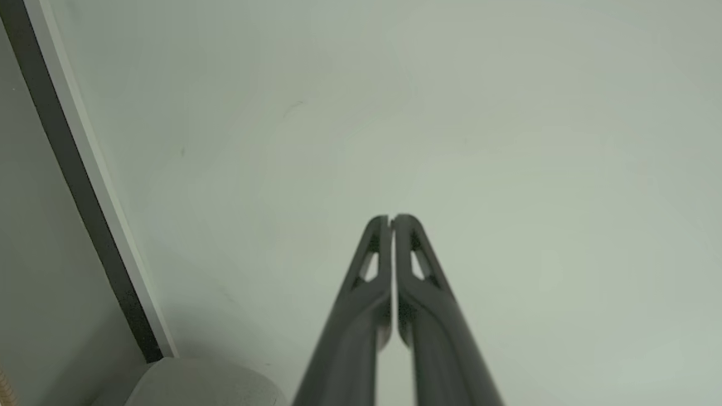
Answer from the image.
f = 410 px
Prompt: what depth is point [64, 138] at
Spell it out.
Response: Sixty-one centimetres.

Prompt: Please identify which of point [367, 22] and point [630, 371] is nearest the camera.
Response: Point [367, 22].

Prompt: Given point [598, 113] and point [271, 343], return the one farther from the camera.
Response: Point [271, 343].

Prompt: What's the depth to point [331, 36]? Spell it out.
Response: Fifty-two centimetres.

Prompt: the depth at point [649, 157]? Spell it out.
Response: Fifty-seven centimetres.

